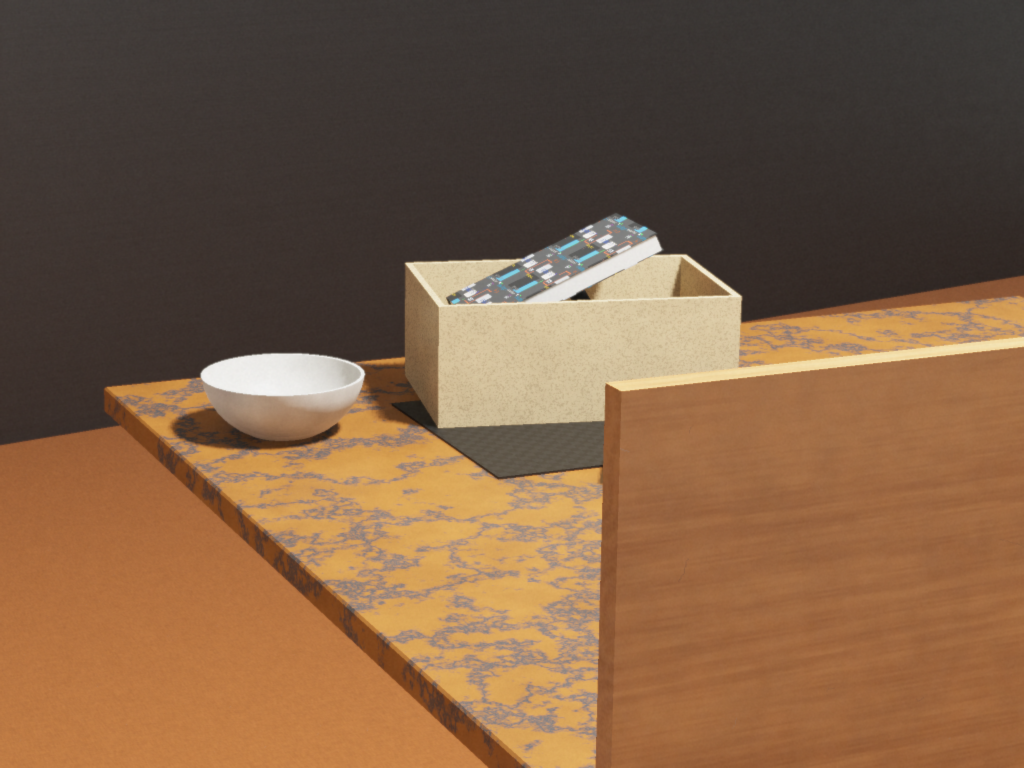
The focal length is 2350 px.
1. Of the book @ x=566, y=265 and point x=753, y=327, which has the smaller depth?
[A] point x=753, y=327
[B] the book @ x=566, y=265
[B]
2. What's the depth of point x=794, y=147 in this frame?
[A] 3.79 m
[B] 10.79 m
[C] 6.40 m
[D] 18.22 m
[C]
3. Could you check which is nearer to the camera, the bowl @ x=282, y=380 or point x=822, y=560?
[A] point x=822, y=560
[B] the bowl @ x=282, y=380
[A]
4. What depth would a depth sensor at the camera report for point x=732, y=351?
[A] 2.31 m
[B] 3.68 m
[A]
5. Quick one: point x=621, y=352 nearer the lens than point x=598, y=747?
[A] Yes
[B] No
[B]
